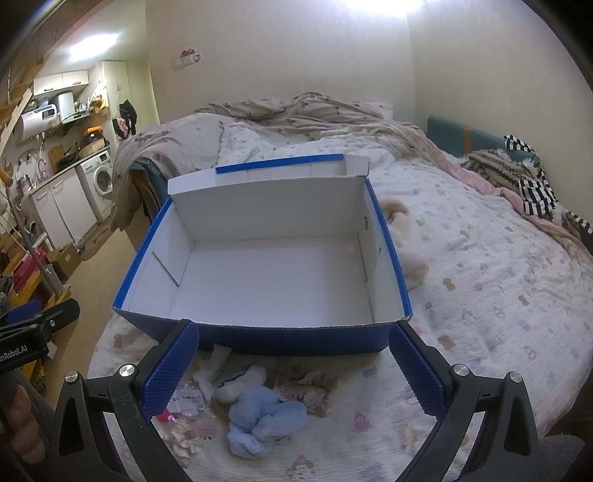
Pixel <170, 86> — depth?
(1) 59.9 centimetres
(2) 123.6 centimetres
2
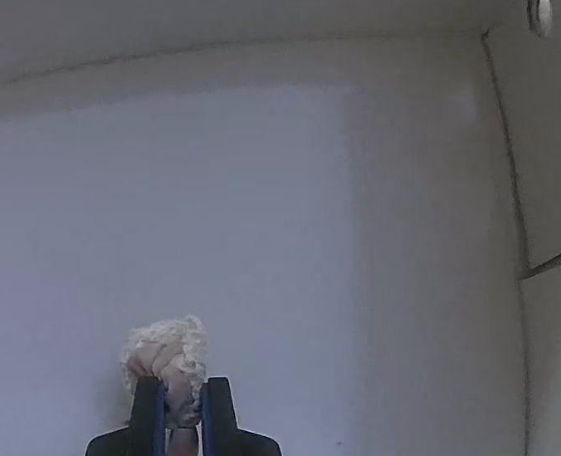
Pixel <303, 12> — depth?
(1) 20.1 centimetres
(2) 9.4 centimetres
1
